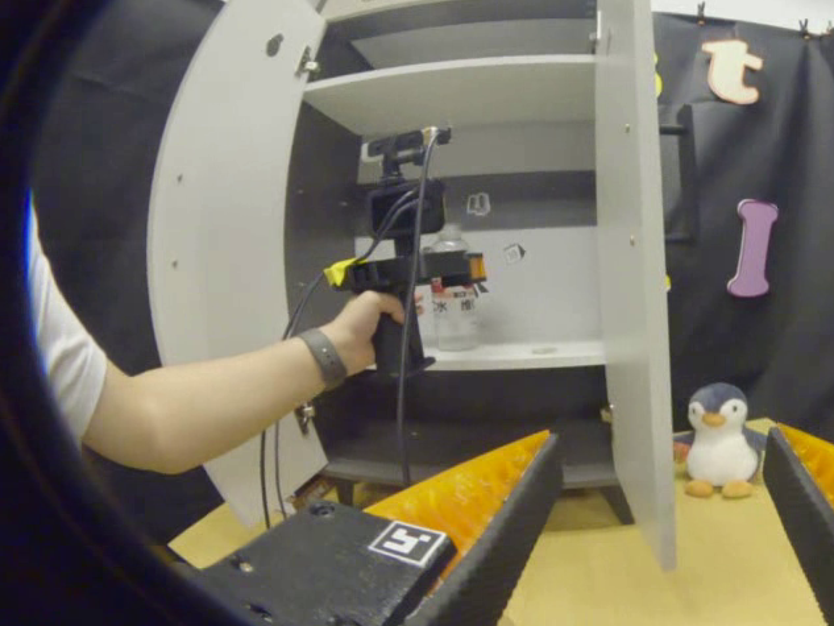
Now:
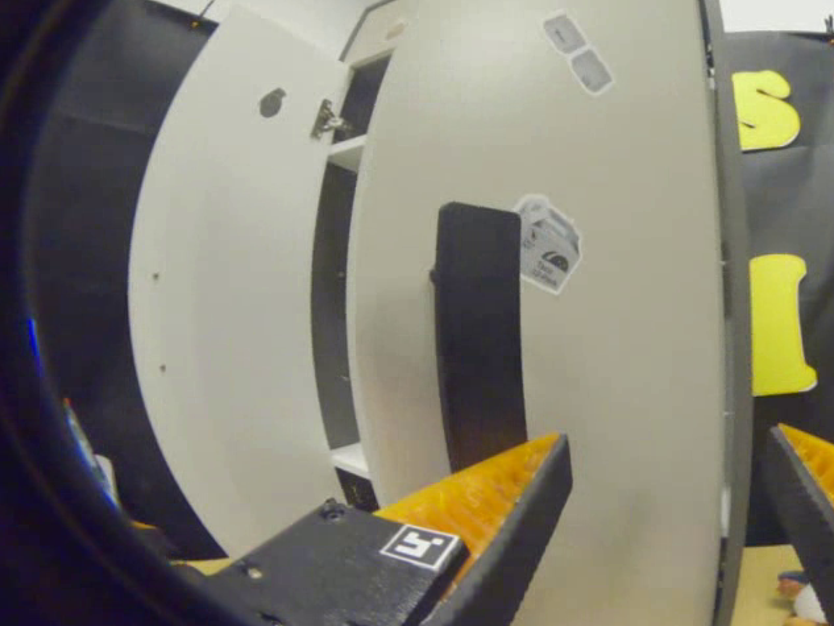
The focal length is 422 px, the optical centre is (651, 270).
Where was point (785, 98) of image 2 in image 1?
[655, 67]
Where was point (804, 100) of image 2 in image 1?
[667, 69]
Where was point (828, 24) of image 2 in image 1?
[699, 8]
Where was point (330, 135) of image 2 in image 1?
[306, 75]
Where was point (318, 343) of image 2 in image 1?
[287, 251]
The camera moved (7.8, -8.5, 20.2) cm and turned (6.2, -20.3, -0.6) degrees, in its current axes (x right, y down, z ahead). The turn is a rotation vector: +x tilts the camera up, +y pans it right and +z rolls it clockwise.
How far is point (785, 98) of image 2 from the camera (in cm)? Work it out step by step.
Same point in image 1: (655, 67)
Lens distortion: too large to triangulate
Estimated depth: about 91.0 cm
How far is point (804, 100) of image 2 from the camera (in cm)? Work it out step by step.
Same point in image 1: (667, 69)
Lens distortion: too large to triangulate
Estimated depth: about 90.0 cm
